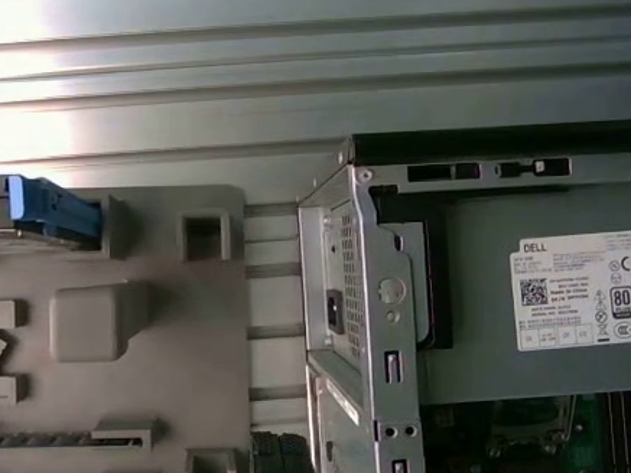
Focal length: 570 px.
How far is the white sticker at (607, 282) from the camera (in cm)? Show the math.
Actual span ~ 4.2 cm
Edge pixels: (603, 234), (612, 343)
Apparent span = sqrt((612 - 603)**2 + (343 - 234)**2) = 109 px
Depth = focal length * actual span / apparent span = 570 * 4.2 / 109 = 22.0 cm
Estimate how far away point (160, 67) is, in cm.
38.0
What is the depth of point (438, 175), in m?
0.209
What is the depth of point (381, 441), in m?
0.199
